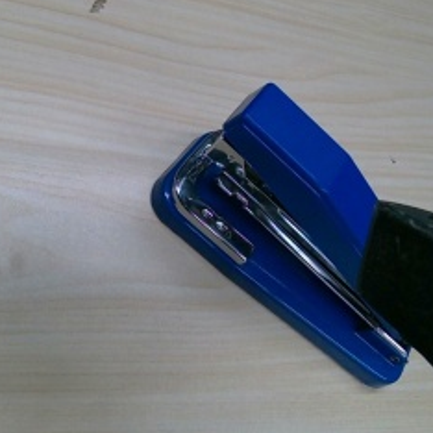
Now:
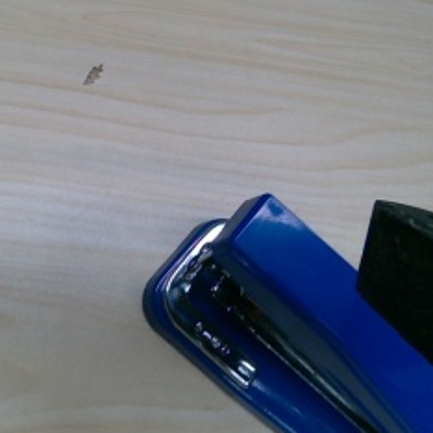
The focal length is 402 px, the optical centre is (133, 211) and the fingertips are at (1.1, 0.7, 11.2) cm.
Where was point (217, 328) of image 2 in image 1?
[219, 213]
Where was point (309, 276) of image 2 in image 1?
[305, 147]
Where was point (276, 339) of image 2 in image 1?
[275, 218]
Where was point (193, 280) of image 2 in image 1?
[199, 173]
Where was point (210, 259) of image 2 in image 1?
[213, 151]
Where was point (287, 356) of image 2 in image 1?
[284, 234]
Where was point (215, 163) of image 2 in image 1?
[209, 89]
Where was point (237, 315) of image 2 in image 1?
[239, 199]
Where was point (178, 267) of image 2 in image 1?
[184, 166]
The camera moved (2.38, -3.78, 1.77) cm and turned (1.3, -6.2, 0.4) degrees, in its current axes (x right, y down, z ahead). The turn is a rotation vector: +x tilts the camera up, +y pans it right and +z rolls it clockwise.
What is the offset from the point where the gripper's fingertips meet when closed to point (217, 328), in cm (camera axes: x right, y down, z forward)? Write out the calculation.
In image 1: (219, 213)
Lens distortion: small
Corrected for the turn = (219, 213) rotated by (-1.3, 6.2, -0.4) degrees = (266, 222)
Shift in y = 222 - 328 = -106 px
Pixels from centre = 222 - 211 = 11 px
Depth = (focal length × move down - pixels from centre × move ahead) / shift = (402 × (-3.78) - 11 × 1.77) / (-106) = (-1519.56 - 19.47) / (-106) = -1539.03 / (-106) = 14.5 cm
Right of the camera = (x - centre x) × depth / focal length = (217 - 133) × 14.5 / 402 = 3.0 cm
Down from the camera = (y - centre y) × depth / focal length = (328 - 211) × 14.5 / 402 = 4.2 cm
From the fingertips = (right, down, depth) - fingertips = (3.0, 4.2, 14.5) - (1.1, 0.7, 11.2) = (1.9, 3.5, 3.3) cm
Between the fingers? no
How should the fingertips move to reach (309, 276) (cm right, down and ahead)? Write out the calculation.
In image 1: (305, 147)
Lens distortion: small
Corrected for the turn = (305, 147) rotated by (-1.3, 6.2, -0.4) degrees = (358, 152)
Shift in y = 152 - 276 = -124 px
Pixels from centre = 152 - 211 = -59 px
Depth = (focal length × move down - pixels from centre × move ahead) / shift = (402 × (-3.78) - (-59) × 1.77) / (-124) = (-1519.56 - (-104.43)) / (-124) = -1415.13 / (-124) = 11.4 cm
Right of the camera = (x - centre x) × depth / focal length = (309 - 133) × 11.4 / 402 = 5.0 cm
Down from the camera = (y - centre y) × depth / focal length = (276 - 211) × 11.4 / 402 = 1.8 cm
From the fingertips = (right, down, depth) - fingertips = (5.0, 1.8, 11.4) - (1.1, 0.7, 11.2) = (3.9, 1.1, 0.2) cm
Between the fingers? maybe
